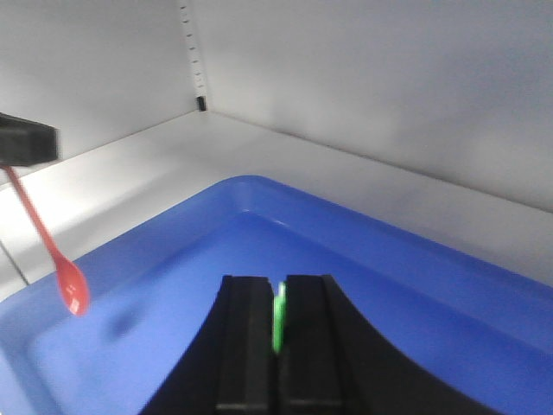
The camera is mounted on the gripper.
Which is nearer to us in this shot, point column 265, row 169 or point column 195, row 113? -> point column 265, row 169
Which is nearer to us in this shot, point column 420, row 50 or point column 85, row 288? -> point column 85, row 288
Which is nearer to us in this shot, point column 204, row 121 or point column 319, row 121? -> point column 319, row 121
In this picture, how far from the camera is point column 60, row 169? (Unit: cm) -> approx. 56.6 cm
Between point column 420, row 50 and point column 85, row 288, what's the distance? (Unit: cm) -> approx. 34.9 cm
